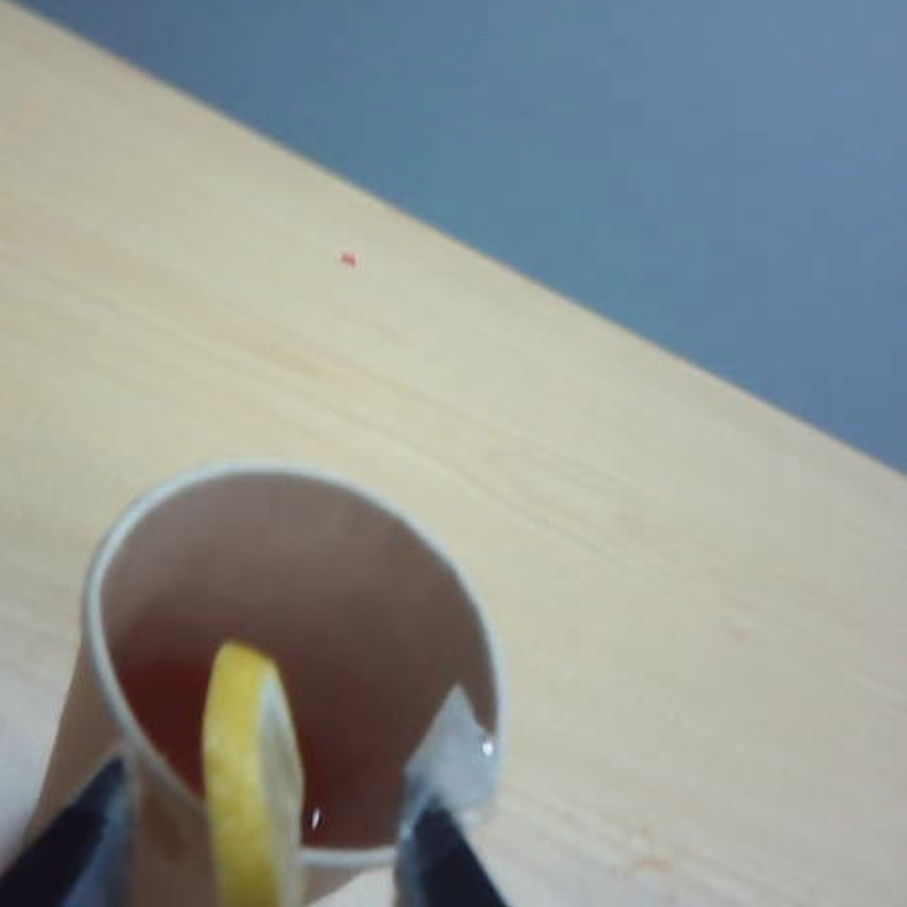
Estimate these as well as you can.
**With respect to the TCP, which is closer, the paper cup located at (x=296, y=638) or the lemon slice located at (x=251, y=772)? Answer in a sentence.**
The answer is the lemon slice.

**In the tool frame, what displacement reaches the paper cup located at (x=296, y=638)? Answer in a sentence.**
Go 0.1 inches left, 2.0 inches down and 3.3 inches forward.

